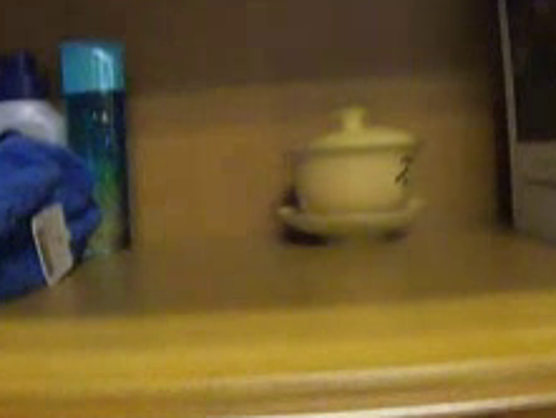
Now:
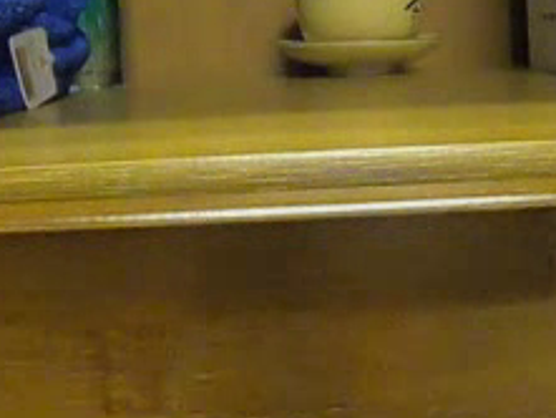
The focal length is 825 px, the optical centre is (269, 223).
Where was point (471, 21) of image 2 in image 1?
[458, 183]
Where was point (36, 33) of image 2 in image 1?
[54, 211]
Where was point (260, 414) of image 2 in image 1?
out of view
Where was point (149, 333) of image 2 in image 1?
out of view
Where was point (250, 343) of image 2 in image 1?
out of view
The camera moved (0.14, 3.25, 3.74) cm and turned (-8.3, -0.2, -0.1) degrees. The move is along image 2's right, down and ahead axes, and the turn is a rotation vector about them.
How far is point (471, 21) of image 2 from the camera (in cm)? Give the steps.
In image 1: (458, 183)
Lens distortion: too large to triangulate
Estimated depth ≈ 53.5 cm
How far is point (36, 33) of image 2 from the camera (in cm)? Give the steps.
In image 1: (54, 211)
Lens distortion: too large to triangulate
Estimated depth ≈ 37.2 cm
